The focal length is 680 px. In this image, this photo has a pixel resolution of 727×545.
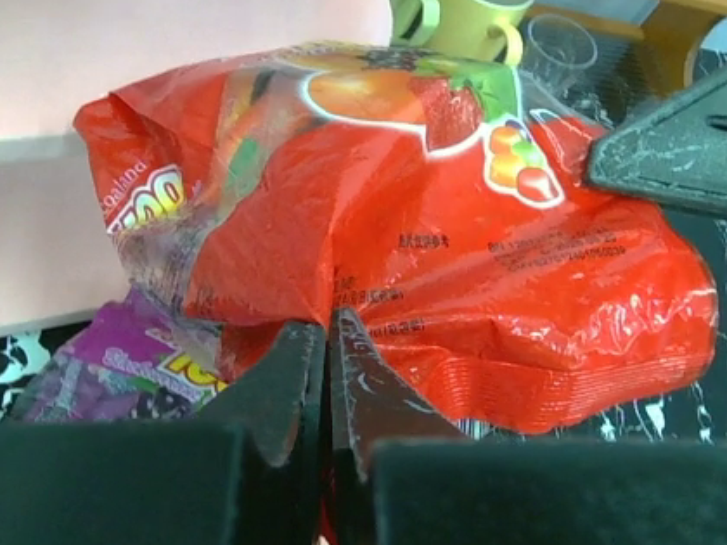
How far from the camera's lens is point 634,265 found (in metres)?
0.177

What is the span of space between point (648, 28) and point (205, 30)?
1.965 feet

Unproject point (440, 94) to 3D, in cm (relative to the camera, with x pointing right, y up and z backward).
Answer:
(2.0, 4.7, -17.5)

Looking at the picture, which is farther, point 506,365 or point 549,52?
point 549,52

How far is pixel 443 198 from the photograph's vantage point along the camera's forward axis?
0.559ft

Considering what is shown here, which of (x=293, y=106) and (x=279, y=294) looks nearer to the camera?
(x=279, y=294)

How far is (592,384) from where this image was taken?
16.6 cm

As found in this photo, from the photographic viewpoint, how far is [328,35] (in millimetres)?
328

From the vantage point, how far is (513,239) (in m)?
0.176

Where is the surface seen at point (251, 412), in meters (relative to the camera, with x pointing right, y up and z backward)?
(-0.014, -0.018, -0.085)

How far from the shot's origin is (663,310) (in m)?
0.175

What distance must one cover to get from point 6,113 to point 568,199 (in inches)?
8.24

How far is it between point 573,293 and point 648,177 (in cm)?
4.9

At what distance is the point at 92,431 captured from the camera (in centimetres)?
3.3

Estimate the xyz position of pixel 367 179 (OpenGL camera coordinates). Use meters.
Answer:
(0.001, 0.021, -0.152)

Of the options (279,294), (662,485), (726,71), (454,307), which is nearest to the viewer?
(662,485)

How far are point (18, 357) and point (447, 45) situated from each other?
40.0 cm

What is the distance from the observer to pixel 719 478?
0.034 m

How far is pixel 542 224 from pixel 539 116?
0.111 ft

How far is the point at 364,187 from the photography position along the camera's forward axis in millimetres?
151

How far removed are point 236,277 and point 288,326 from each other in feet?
0.084

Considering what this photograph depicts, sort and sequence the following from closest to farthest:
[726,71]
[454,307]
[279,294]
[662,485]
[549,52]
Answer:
[662,485] < [279,294] < [454,307] < [726,71] < [549,52]

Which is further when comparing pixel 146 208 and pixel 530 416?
pixel 146 208
